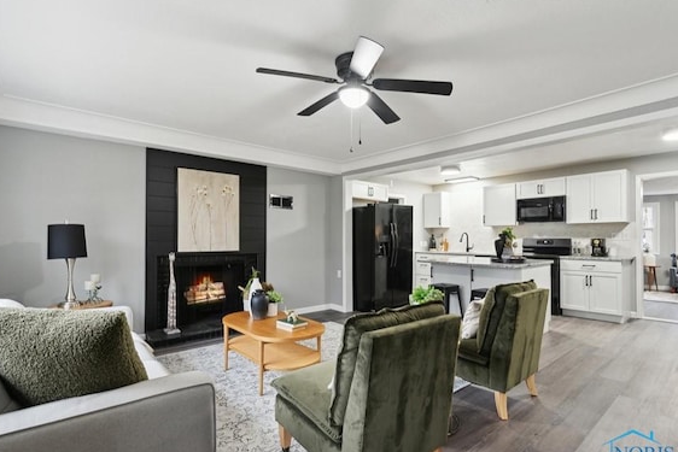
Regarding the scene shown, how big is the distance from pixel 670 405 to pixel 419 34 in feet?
10.5

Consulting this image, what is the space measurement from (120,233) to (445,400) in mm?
3923

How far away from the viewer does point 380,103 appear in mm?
2508

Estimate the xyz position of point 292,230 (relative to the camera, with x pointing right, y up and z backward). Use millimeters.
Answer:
(-744, -82, -5558)

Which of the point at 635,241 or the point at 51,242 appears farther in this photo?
the point at 635,241

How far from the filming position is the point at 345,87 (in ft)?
7.81

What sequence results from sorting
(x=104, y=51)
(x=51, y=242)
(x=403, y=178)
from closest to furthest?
(x=104, y=51) → (x=51, y=242) → (x=403, y=178)

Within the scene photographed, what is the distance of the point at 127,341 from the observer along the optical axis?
4.43 ft

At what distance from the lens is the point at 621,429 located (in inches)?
83.9

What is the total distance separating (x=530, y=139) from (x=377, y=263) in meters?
2.95

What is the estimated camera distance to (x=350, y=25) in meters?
2.06

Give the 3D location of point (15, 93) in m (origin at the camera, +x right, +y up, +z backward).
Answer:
(-2.88, 1.18, -3.16)

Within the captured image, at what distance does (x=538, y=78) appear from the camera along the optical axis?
2.65 m

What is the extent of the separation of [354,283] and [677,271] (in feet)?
24.0

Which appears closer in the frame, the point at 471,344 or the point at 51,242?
the point at 471,344

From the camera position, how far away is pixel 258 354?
9.80ft

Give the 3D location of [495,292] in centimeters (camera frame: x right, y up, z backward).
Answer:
(110, -47, -236)

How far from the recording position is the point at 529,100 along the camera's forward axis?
3.05 m

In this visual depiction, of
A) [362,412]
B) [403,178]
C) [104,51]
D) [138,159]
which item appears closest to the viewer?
[362,412]

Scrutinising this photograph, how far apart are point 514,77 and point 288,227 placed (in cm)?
379

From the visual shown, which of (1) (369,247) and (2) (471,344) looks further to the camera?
(1) (369,247)

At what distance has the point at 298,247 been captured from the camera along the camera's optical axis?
221 inches

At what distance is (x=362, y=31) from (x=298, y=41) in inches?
16.8
